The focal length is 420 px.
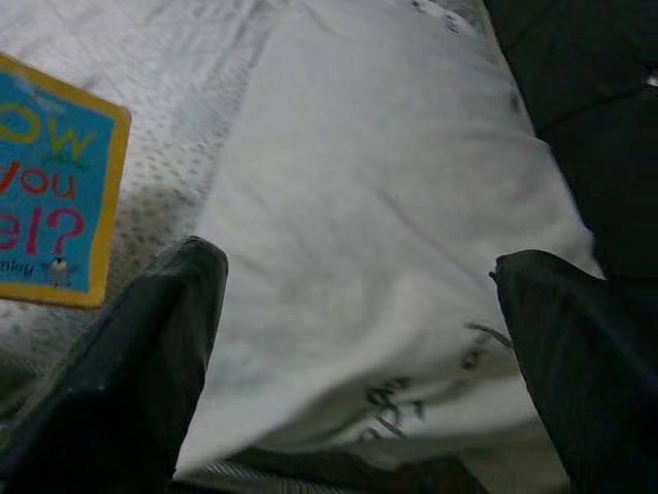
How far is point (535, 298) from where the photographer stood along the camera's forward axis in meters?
0.086

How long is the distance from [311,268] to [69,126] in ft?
0.794

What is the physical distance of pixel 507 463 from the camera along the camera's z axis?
0.283 metres

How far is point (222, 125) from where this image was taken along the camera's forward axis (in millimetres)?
541

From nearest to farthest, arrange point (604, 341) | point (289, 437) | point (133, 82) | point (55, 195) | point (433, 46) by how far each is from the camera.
point (604, 341) < point (289, 437) < point (55, 195) < point (433, 46) < point (133, 82)

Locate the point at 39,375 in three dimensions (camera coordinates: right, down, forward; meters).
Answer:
(-0.218, 0.099, 0.314)

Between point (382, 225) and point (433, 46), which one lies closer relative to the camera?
point (382, 225)

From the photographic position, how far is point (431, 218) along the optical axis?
0.910 ft

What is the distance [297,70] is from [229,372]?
269mm

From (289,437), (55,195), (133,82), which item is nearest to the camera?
(289,437)

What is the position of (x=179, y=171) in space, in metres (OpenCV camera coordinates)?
(-0.170, -0.081, 0.472)

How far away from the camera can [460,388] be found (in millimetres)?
244

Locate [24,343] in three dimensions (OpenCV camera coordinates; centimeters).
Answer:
(-23.7, 7.7, 32.4)

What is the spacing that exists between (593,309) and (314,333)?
0.194 m

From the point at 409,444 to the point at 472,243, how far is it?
0.427ft

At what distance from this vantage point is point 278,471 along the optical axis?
13.49 inches

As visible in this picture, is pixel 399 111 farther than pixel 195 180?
No

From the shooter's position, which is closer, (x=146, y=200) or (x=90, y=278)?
(x=90, y=278)

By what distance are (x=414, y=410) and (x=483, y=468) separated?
10.2 cm

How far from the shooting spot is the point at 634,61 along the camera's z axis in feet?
1.546

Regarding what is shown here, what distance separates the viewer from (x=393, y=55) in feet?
1.278

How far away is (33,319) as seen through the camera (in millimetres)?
336

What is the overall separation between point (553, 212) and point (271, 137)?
0.721 ft
